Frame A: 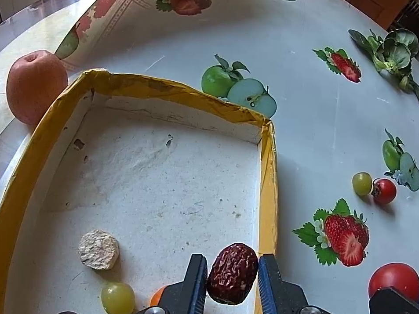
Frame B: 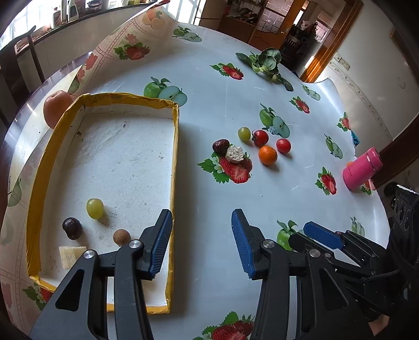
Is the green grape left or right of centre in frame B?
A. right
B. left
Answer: B
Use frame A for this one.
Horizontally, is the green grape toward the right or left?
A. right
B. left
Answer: B
